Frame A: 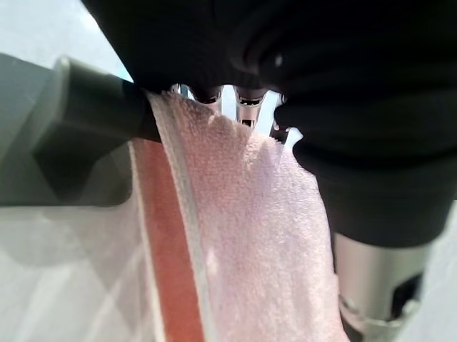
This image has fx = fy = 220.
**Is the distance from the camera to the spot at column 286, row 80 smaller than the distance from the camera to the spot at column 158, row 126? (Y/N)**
Y

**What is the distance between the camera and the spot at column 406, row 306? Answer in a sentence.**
From where the picture was taken, the spot at column 406, row 306 is about 7.1 centimeters away.

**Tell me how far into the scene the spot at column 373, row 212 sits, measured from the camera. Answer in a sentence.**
The depth of the spot at column 373, row 212 is 5.8 centimeters.

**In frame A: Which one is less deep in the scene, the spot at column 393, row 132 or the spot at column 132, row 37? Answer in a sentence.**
Of the two, the spot at column 393, row 132 and the spot at column 132, row 37, the one nearest the camera is the spot at column 393, row 132.

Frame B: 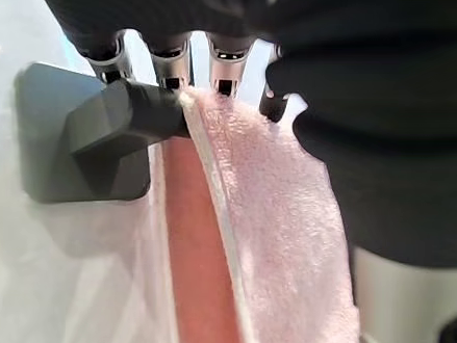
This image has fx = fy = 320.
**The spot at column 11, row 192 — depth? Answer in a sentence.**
The spot at column 11, row 192 sits 16.6 centimeters from the camera.

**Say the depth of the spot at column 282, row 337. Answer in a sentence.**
The spot at column 282, row 337 sits 19.8 centimeters from the camera.

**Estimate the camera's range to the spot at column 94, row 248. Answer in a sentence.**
Relative to the camera, the spot at column 94, row 248 sits at a depth of 19.4 centimeters.

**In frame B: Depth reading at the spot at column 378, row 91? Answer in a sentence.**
The spot at column 378, row 91 sits 5.0 centimeters from the camera.

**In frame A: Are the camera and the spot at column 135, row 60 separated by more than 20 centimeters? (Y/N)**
N

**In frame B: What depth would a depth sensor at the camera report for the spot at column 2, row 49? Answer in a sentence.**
The camera is separated from the spot at column 2, row 49 by 17.2 centimeters.

